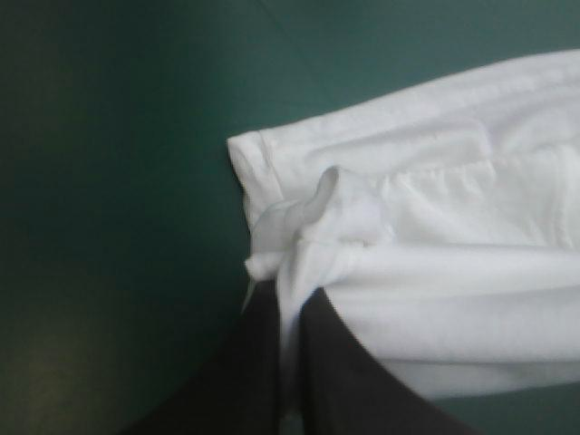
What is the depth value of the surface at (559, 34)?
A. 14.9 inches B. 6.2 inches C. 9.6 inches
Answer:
C
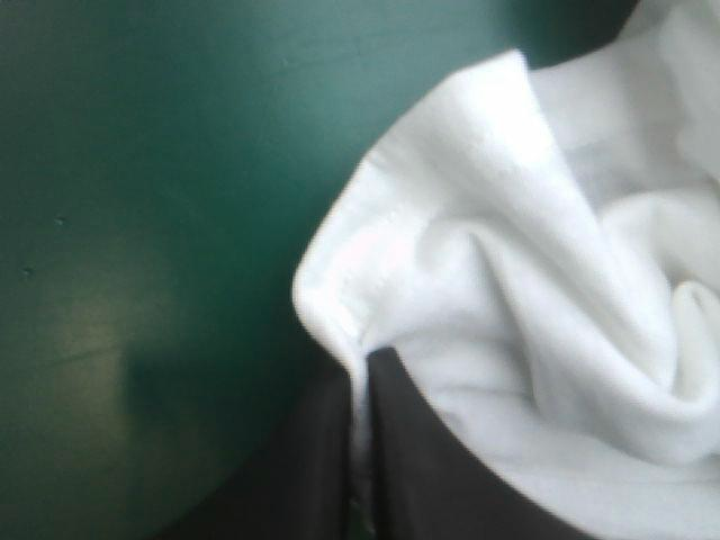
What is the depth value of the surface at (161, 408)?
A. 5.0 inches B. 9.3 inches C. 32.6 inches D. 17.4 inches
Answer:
A
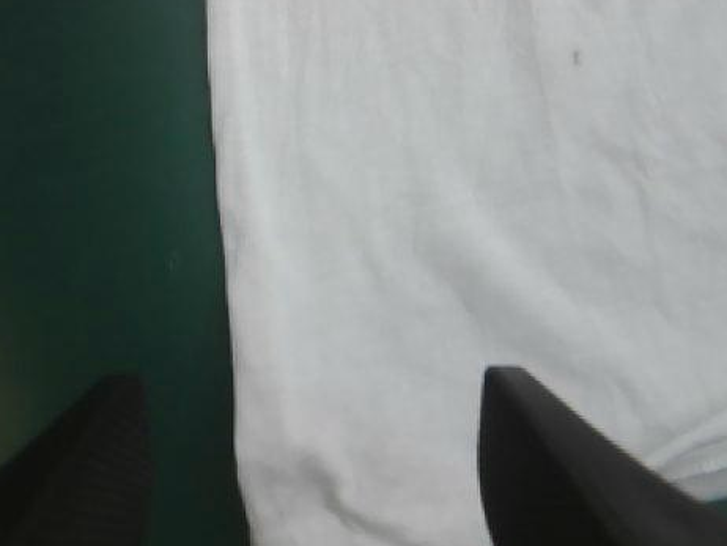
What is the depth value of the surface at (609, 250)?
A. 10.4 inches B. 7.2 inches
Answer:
A
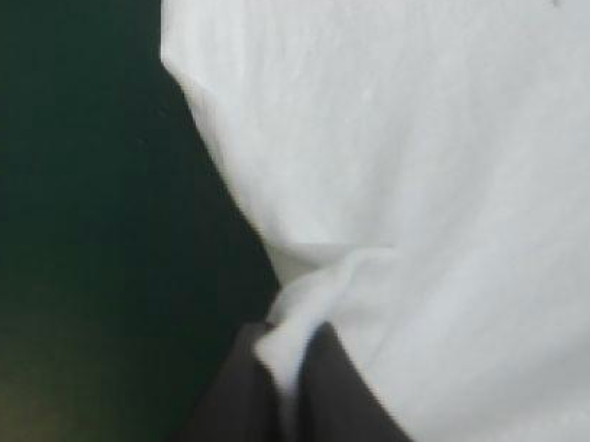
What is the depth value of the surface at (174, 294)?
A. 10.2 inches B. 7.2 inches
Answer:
A
